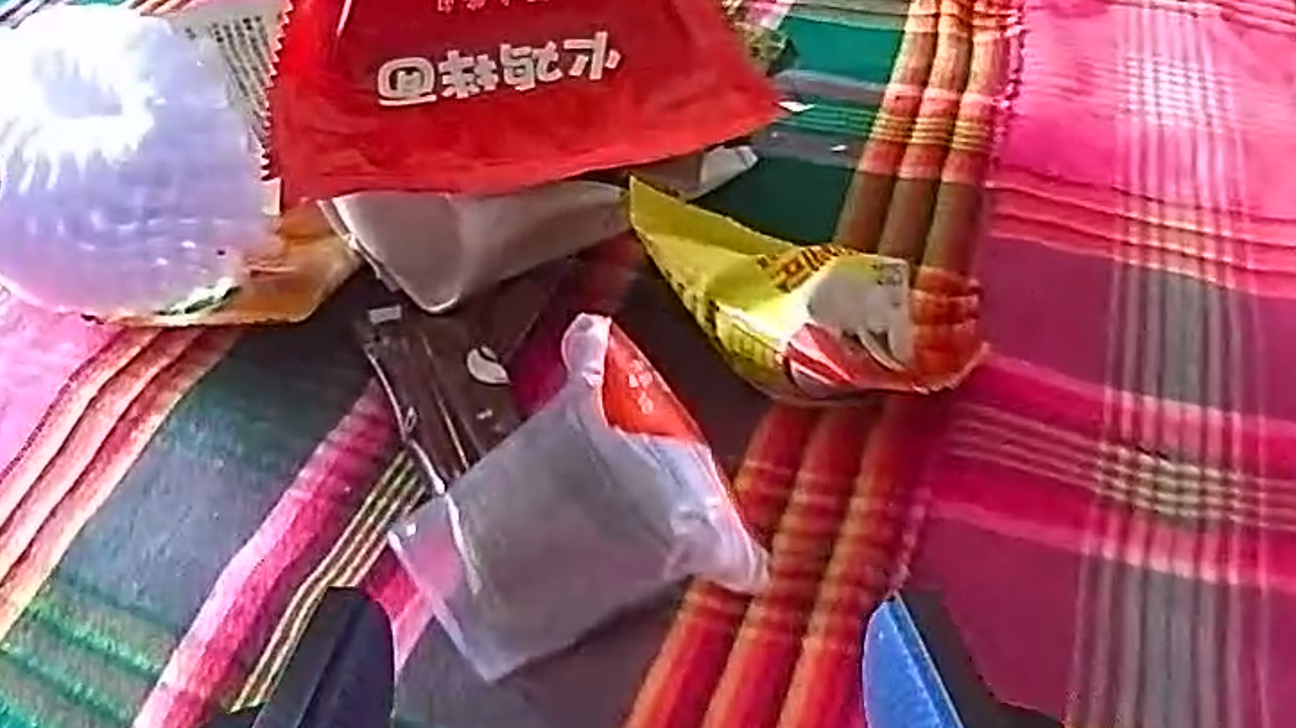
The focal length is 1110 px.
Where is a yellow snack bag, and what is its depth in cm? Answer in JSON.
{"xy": [811, 321], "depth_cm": 16.7}
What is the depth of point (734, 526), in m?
0.145
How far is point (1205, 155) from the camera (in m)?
0.246
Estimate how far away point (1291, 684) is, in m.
0.144
